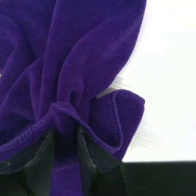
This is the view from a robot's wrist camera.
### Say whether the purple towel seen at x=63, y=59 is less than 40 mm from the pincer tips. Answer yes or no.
No.

